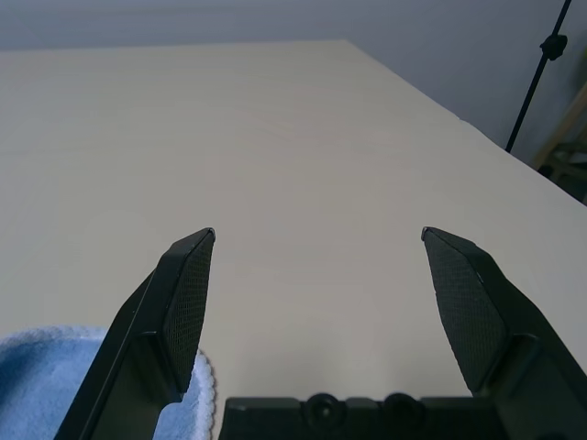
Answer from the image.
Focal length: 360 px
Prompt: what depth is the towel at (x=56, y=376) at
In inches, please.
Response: 7.8 inches

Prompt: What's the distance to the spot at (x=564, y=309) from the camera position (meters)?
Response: 0.247 meters

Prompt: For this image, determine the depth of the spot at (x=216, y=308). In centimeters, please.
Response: 24.7 centimeters

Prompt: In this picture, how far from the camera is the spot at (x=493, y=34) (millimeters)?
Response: 1004 millimeters

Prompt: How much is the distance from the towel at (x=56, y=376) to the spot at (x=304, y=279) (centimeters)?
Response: 16.3 centimeters

